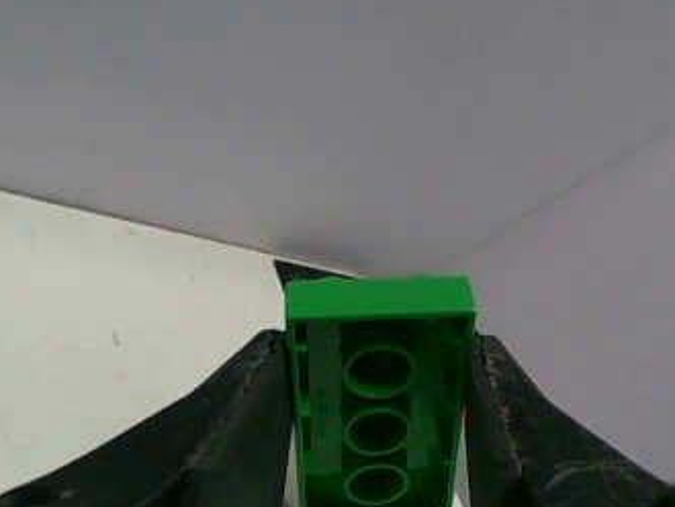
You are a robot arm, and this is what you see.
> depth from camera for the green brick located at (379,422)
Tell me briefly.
The distance between the lens and the green brick located at (379,422) is 150 mm.
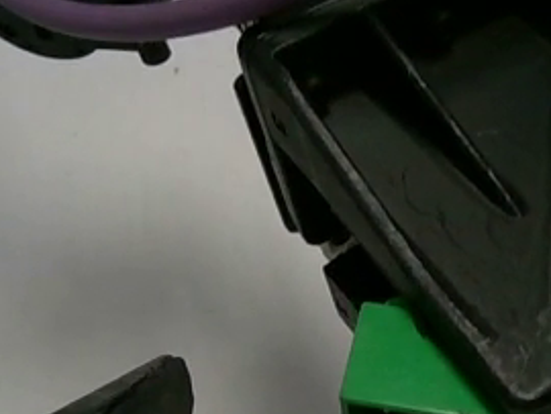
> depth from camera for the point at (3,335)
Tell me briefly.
The distance between the lens and the point at (3,335) is 451 mm.
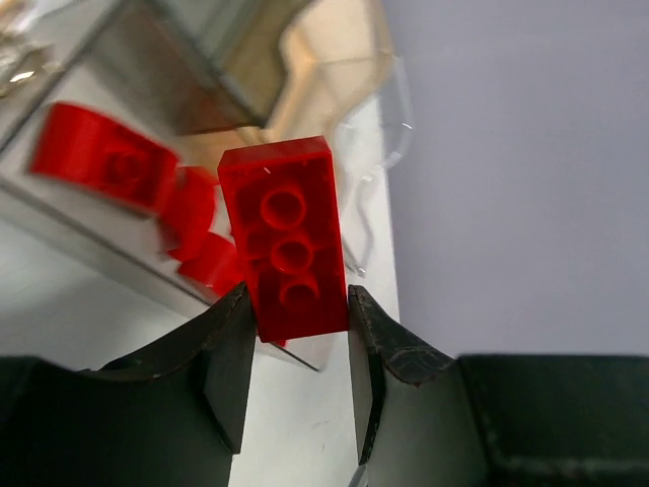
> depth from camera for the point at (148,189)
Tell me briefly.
The distance between the lens and the point at (148,189) is 191 mm.
